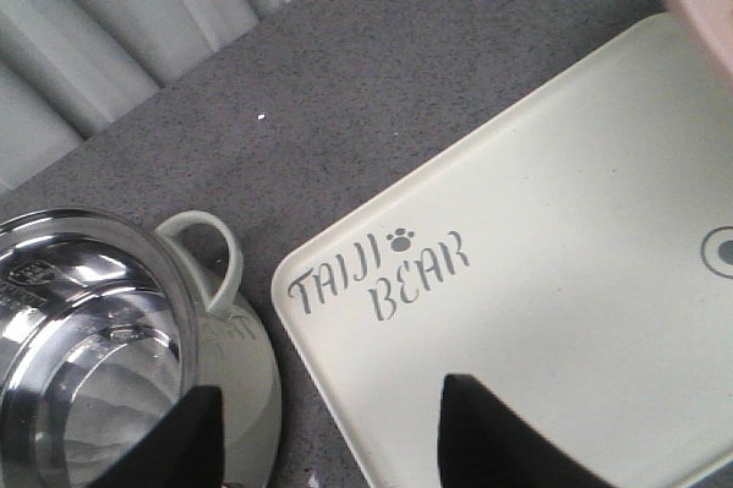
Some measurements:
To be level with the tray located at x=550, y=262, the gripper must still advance 28.4 centimeters.
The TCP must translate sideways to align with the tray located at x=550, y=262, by 15.6 centimeters right.
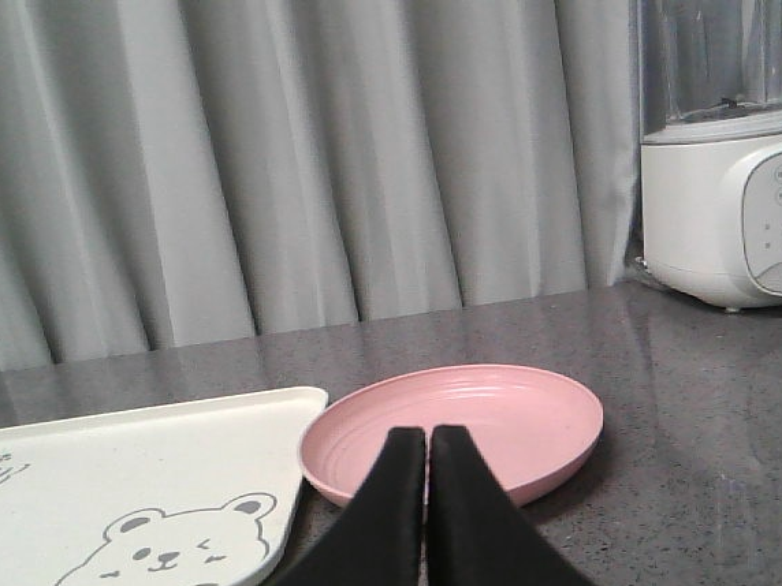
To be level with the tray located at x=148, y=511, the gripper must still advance 25.6 centimeters.
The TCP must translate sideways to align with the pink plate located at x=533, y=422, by 7.5 centimeters right.
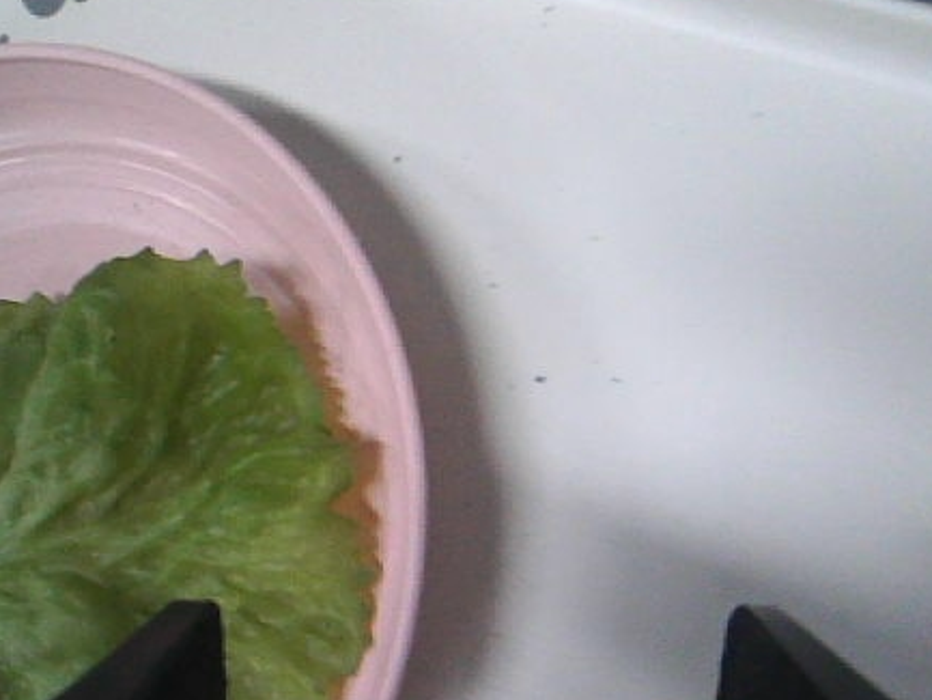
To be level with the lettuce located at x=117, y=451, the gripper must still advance 9.1 centimeters.
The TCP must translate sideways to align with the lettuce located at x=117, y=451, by 6.9 centimeters left.
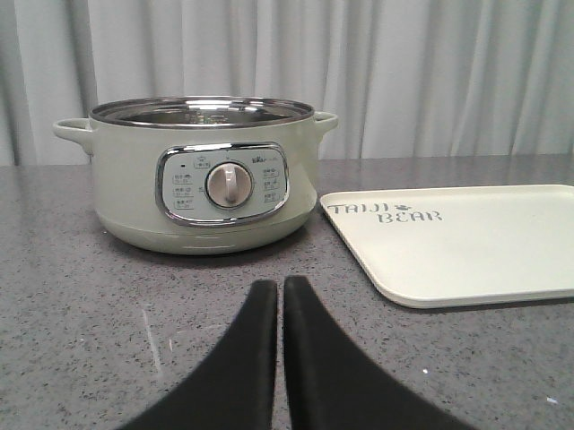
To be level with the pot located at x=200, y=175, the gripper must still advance 26.0 centimeters.
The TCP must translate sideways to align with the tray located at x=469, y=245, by 20.3 centimeters right.
